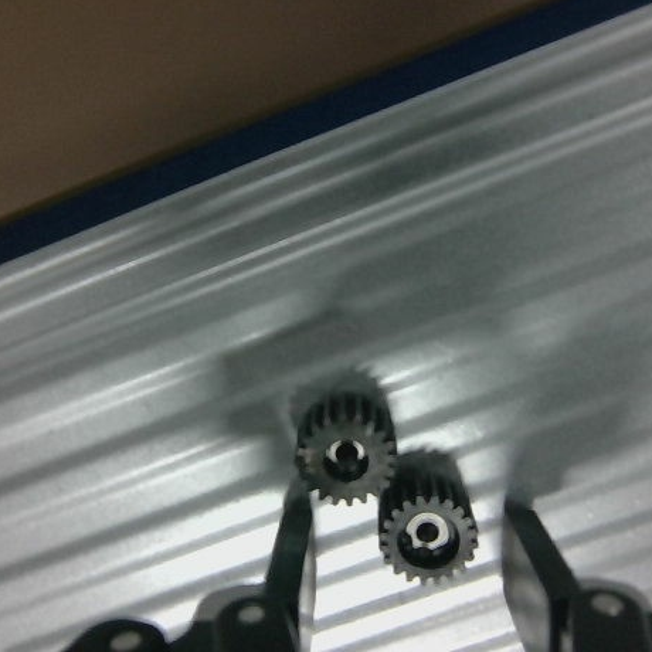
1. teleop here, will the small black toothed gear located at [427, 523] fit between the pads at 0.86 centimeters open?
no
